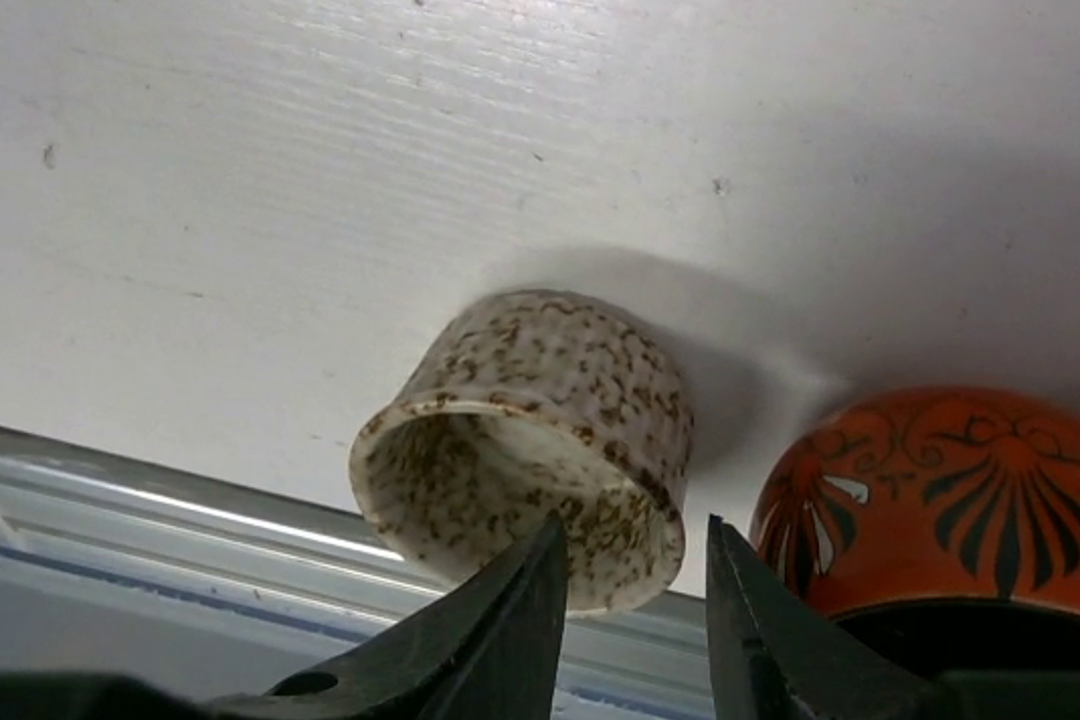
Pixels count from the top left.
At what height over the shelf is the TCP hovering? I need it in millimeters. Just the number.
47
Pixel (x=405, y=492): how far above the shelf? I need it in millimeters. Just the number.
31
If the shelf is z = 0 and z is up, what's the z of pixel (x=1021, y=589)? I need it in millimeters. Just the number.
56
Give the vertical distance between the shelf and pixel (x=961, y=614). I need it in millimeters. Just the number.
58
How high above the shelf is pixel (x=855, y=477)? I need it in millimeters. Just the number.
34
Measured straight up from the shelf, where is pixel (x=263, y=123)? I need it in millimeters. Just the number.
0
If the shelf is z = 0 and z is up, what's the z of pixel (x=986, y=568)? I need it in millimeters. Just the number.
54
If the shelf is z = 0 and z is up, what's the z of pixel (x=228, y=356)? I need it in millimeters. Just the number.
0
